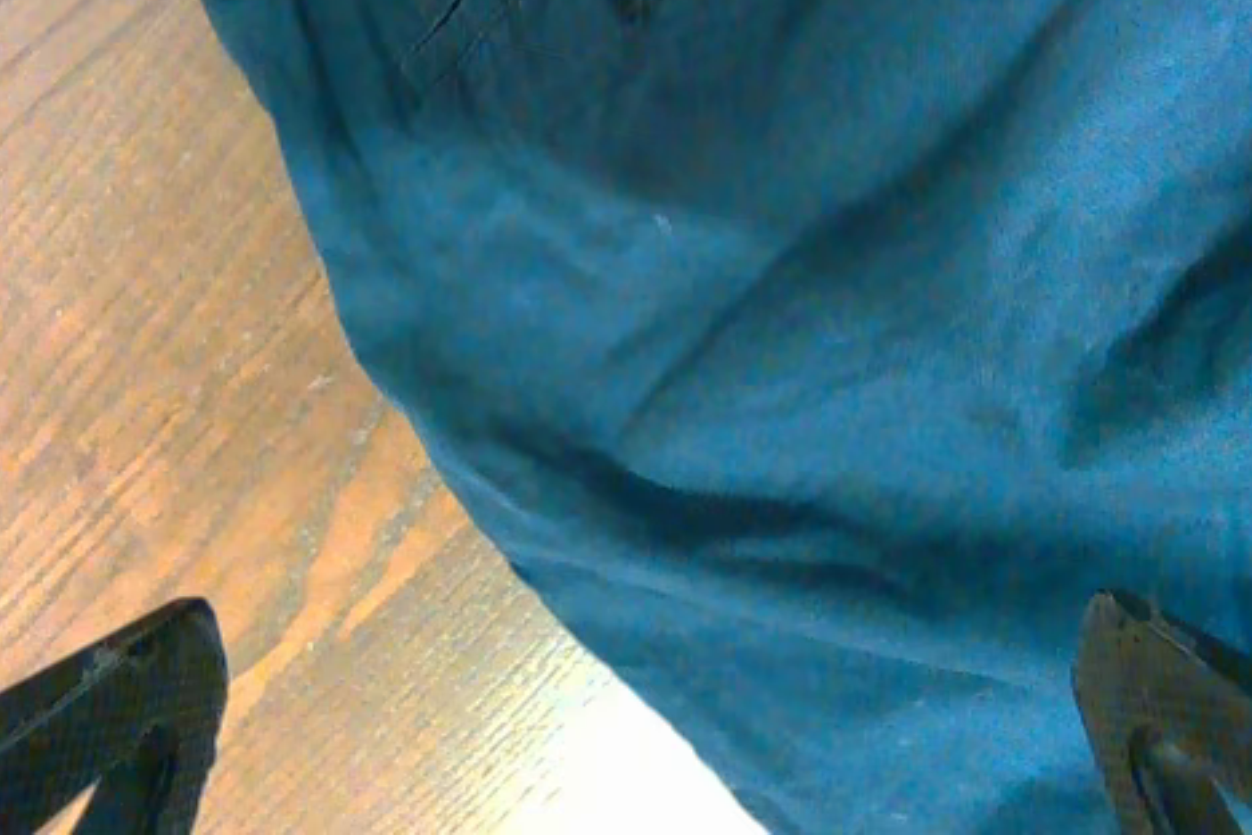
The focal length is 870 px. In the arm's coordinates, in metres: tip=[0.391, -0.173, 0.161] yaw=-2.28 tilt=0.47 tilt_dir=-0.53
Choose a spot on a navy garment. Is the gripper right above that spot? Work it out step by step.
Navy garment: pixel (908, 207)
Spot straight below the gripper: (688, 508)
Gap right in the image ≈ 0.047 m
Gap up in the image ≈ 0.068 m
Image right, in the arm's axes = (cos(yaw), sin(yaw)) = (cos(-2.28), sin(-2.28)) = (-0.651, -0.759)
Image up, in the arm's axes = (-sin(yaw), cos(yaw)) = (0.759, -0.651)
Move = gap right × image right + gap up × image up = 0.047 × (-0.651, -0.759) + 0.068 × (0.759, -0.651) = (0.021, -0.080) m
New position = tip + move = (0.391, -0.173) + (0.021, -0.080) = (0.412, -0.253) m
Length of the move = √(0.021² + (-0.080)²) = 0.083 m
Lined up (within 0.02 m)? 0.083 ≥ 0.02, so no
